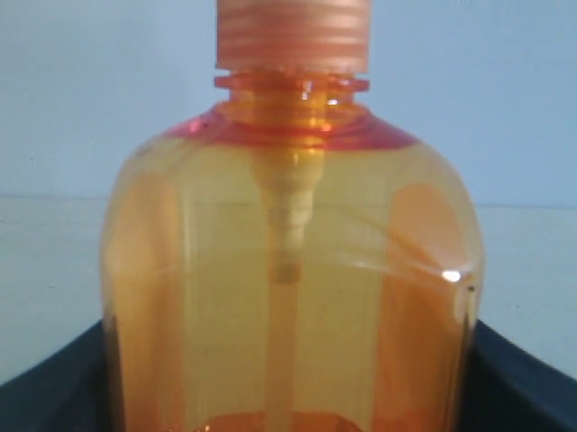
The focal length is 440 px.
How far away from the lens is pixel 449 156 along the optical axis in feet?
1.550

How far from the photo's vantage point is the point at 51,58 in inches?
17.02

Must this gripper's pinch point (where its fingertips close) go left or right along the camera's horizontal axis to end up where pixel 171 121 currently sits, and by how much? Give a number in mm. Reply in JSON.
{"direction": "left", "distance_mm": 118}

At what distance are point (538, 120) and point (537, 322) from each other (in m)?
0.212

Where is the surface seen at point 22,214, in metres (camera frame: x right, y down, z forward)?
(-0.285, 0.016, 0.483)

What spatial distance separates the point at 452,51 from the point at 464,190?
15.2 centimetres

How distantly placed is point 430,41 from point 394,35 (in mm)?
34

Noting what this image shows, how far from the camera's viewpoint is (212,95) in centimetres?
44.4

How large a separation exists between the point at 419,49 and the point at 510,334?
10.21 inches

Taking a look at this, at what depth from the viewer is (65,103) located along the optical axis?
454mm

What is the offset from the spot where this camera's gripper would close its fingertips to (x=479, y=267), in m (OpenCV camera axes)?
(0.174, 0.030, 0.285)

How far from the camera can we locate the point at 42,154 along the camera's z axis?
19.07 inches

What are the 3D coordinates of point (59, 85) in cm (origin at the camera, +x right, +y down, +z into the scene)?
(-22.6, -11.3, 44.5)

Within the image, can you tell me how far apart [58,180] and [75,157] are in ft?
0.130

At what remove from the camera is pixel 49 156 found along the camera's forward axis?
1.591 feet

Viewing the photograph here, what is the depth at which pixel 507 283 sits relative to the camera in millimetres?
388

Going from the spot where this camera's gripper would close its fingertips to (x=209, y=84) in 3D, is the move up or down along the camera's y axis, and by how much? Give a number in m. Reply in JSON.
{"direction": "up", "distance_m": 0.146}

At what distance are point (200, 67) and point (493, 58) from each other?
27.7 cm

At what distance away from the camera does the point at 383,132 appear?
17.97 inches

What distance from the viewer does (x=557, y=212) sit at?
499 mm

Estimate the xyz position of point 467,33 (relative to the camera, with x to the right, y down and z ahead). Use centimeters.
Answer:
(16.5, -15.2, 41.0)

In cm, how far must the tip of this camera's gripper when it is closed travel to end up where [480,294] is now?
30.5
